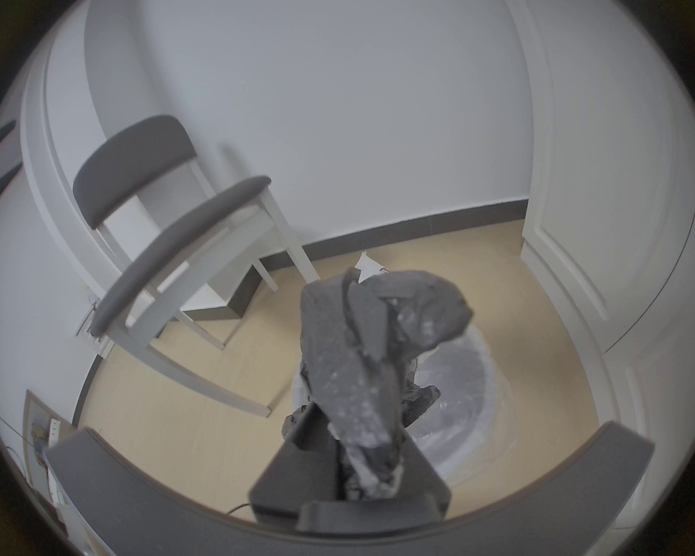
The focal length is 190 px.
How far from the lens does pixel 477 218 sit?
0.633 metres

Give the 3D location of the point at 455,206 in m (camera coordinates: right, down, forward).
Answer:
(0.399, -0.263, 0.623)

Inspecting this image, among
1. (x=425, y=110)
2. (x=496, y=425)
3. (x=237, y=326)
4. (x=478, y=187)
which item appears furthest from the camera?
(x=237, y=326)

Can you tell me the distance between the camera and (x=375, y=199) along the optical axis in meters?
0.645

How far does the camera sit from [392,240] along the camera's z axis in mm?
751

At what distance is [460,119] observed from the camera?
41.7cm

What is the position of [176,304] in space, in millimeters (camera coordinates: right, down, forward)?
(-261, 40, 227)

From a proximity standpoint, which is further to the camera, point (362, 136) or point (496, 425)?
point (362, 136)

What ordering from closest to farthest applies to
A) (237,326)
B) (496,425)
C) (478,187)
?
(496,425) < (478,187) < (237,326)

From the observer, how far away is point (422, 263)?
632 mm

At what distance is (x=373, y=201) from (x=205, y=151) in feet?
2.194

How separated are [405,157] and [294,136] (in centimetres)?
36.3

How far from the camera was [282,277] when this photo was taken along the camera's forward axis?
852 millimetres

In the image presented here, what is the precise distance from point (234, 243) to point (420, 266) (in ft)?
1.837

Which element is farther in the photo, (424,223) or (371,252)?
(371,252)

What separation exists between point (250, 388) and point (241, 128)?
83.6cm

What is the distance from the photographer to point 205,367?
593 mm

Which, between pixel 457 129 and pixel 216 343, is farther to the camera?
pixel 216 343

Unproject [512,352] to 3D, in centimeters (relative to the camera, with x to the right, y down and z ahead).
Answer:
(37.9, 17.1, 33.5)

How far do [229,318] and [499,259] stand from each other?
3.500ft

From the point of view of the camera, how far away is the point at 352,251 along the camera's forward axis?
80.5 centimetres

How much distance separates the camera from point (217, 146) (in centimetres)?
51.8

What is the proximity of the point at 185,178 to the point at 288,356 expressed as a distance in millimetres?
750
